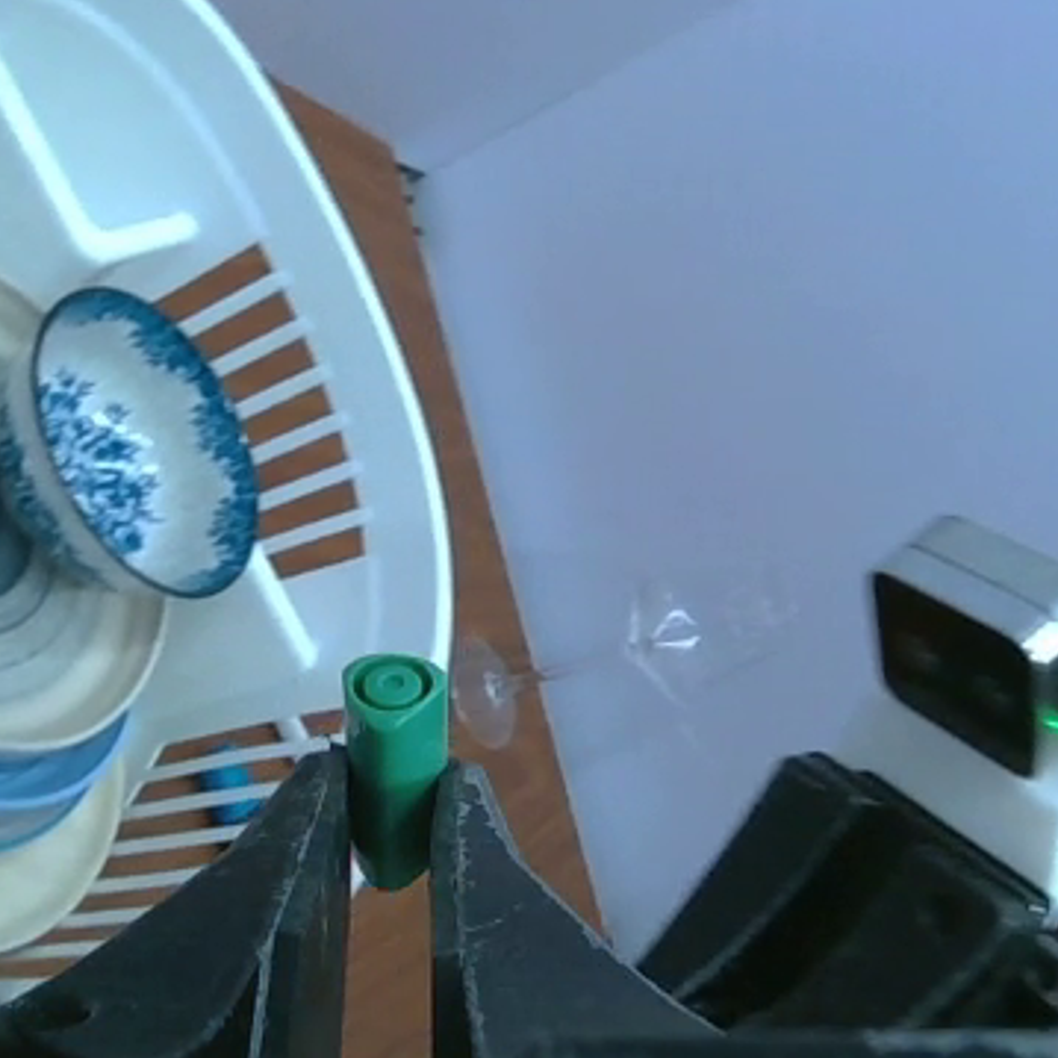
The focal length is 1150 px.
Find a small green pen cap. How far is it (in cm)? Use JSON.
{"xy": [393, 696], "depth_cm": 13.5}
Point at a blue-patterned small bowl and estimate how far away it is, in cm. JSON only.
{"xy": [125, 461], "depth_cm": 46.4}
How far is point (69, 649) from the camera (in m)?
0.428
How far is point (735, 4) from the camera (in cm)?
87.6
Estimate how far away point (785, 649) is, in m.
0.850
